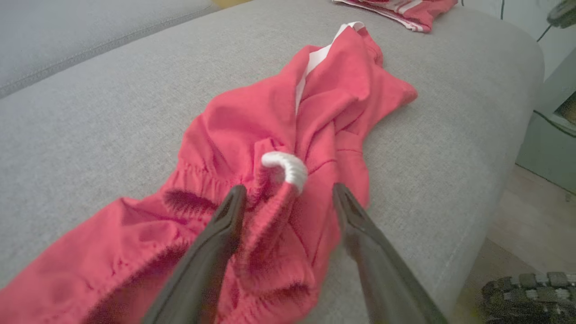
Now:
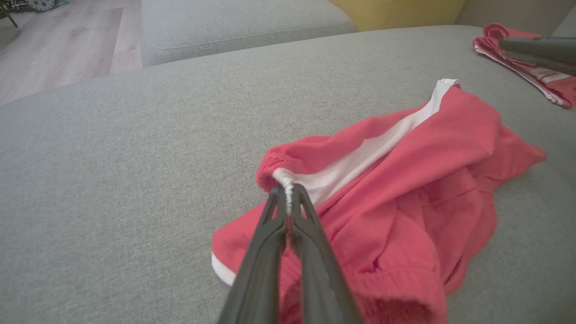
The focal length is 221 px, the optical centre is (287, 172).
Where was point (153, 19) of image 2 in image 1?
out of view
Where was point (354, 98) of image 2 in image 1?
[196, 85]
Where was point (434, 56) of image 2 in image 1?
[289, 16]
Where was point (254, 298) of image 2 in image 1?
on the gripper
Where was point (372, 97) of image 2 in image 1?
[218, 78]
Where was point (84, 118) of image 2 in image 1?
out of view
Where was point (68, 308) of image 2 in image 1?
out of view
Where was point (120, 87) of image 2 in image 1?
out of view
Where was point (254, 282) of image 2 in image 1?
on the gripper
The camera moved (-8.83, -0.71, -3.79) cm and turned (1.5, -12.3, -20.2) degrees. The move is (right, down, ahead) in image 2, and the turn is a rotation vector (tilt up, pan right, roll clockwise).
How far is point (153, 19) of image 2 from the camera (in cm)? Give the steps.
Match in image 1: out of view, so can't triangulate
Depth ≈ 53.3 cm
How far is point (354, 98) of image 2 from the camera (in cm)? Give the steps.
Match in image 1: (196, 85)
Lens distortion: small
Without the rotation = (196, 85) rotated by (-1.5, 12.3, 20.2) degrees = (279, 79)
Disparity in x = 279 - 354 = -75 px
Pixels from centre = 279 - 287 = -8 px
Depth = (focal length * move right - pixels from centre * move ahead) / disparity = (221 * (-8.83) - (-8) * (-3.79)) / (-75) = (-1951.43 - 30.32) / (-75) = -1981.75 / (-75) = 26.4 cm
